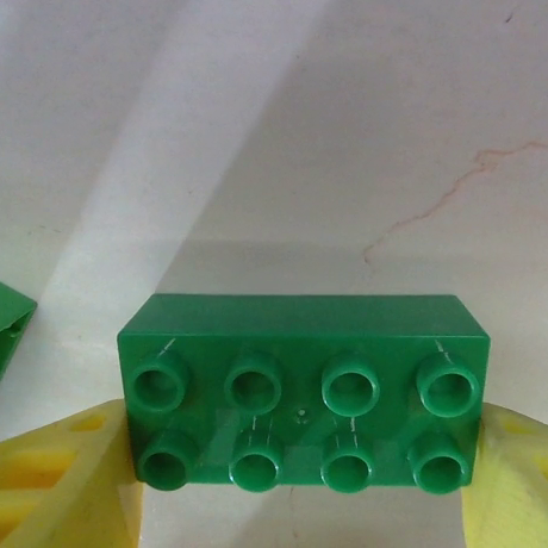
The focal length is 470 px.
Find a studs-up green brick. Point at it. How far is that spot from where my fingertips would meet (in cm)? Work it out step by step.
Where the fingertips would meet: pixel (304, 429), depth ~ 9.4 cm
Studs-up green brick: pixel (346, 393), depth ~ 7.9 cm
Ahead = object depth - fingertip depth = 7.9 - 9.4 = -1.5 cm
Right of the fingertips ~ 0.7 cm
Down from the fingertips ~ -1.1 cm
Total distance = sqrt(ahead**2 + right**2 + down**2) = sqrt((-1.5)**2 + 0.7**2 + (-1.1)**2) = 2.0 cm
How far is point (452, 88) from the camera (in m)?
0.084
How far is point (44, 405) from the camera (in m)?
0.105
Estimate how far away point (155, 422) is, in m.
0.084
